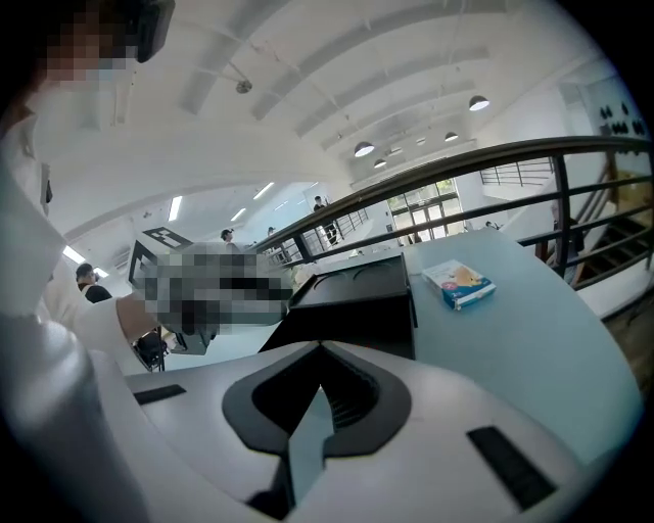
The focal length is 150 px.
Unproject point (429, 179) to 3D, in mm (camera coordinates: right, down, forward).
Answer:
(408, -327, 479)

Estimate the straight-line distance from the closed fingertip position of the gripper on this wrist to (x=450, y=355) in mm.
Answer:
188

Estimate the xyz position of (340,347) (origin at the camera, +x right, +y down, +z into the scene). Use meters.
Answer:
(0.012, 0.056, 0.096)

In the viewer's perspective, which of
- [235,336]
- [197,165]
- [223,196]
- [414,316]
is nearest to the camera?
[414,316]

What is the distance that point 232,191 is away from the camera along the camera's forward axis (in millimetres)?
4057

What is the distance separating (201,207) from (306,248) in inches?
170.89

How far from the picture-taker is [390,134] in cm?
398.9

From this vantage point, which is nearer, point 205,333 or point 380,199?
point 205,333

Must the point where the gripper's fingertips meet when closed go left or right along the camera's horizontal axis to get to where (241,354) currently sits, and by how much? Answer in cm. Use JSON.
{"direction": "left", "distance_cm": 20.3}

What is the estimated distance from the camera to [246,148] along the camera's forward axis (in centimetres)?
229.4

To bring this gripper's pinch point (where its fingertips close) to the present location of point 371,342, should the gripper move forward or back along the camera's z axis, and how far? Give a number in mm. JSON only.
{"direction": "forward", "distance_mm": 123}

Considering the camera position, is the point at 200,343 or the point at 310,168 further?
the point at 310,168

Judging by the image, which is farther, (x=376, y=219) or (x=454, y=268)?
(x=376, y=219)

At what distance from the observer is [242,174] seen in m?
2.229

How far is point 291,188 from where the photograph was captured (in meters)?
4.782

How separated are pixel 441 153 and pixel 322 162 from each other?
4.572m

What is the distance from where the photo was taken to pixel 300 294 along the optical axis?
354 mm

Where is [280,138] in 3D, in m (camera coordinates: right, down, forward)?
(-1.024, -3.017, 3.014)

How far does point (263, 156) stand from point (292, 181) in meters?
0.929

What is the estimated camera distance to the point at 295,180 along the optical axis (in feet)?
11.235

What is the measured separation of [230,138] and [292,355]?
3380 millimetres

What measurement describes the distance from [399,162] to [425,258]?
6.647 meters

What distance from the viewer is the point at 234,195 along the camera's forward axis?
163.13 inches

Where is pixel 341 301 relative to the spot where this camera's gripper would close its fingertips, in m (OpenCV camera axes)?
(0.039, 0.012, 0.157)

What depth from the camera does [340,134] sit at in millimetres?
3816

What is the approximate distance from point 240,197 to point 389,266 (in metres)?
5.308

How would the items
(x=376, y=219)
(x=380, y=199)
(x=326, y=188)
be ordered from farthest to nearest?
(x=376, y=219) > (x=326, y=188) > (x=380, y=199)
